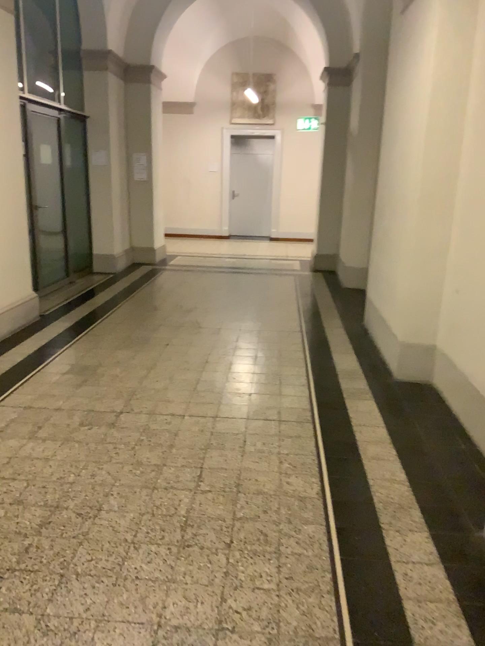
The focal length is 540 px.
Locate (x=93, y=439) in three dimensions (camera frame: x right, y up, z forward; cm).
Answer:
(-83, -69, 302)

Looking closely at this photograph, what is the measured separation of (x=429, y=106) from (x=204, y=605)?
3246mm

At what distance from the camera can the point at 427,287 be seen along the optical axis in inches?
150

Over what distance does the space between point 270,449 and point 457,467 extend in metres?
0.99

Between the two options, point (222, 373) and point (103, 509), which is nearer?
point (103, 509)

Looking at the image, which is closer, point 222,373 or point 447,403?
point 447,403

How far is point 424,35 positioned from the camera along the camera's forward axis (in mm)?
3586

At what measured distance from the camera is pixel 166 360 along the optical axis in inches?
169

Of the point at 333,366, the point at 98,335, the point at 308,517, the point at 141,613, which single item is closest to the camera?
the point at 141,613

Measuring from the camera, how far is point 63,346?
4562mm

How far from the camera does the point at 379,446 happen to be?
3021 millimetres

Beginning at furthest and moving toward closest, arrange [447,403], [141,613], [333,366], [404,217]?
1. [333,366]
2. [404,217]
3. [447,403]
4. [141,613]

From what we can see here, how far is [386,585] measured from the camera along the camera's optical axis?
6.56 feet

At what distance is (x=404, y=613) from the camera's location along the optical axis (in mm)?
1881

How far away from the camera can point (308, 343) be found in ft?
15.8

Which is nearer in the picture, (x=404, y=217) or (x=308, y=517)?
(x=308, y=517)

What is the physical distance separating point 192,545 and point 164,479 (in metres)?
0.51

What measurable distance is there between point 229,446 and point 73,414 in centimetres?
104

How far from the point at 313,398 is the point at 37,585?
213 cm

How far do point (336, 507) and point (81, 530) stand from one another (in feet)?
3.68

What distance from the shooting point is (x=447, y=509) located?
247 centimetres

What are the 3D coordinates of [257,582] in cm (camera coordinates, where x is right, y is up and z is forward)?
(6, -99, 200)

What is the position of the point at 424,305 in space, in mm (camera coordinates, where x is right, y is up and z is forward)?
(1304, 75, 3846)
